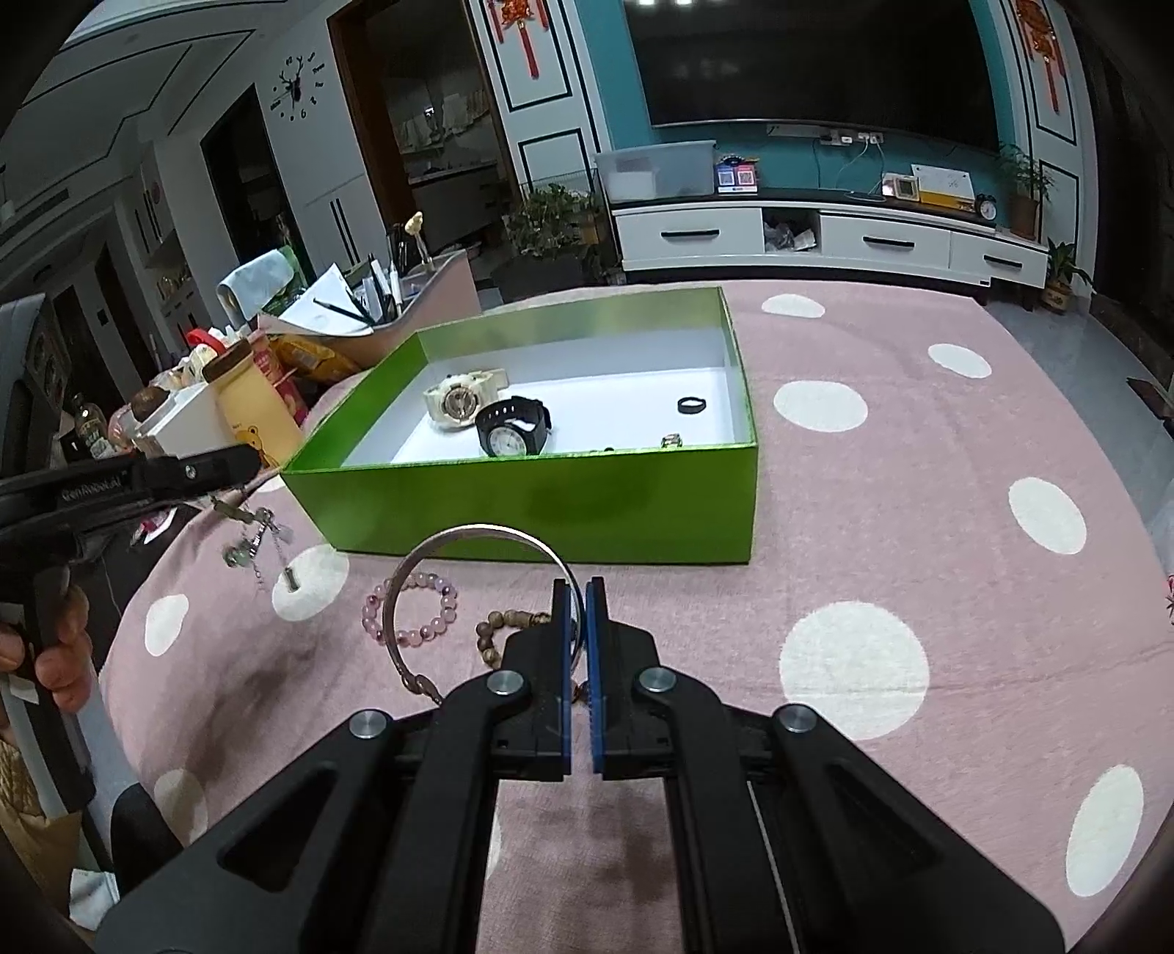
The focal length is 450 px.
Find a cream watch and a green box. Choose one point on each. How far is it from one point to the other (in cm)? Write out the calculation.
Cream watch: at (454, 402), depth ~ 35.6 cm
Green box: at (605, 362), depth ~ 37.5 cm
Difference across the image ~ 12.9 cm
Depth difference = 37.5 - 35.6 = 1.9 cm
Distance = sqrt(difference across the image**2 + depth difference**2) = sqrt(12.9**2 + 1.9**2) = 13.0 cm
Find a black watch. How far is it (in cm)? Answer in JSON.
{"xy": [499, 428], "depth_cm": 29.4}
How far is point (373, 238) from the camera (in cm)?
228.8
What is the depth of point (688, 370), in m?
0.362
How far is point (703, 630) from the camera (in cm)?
19.3
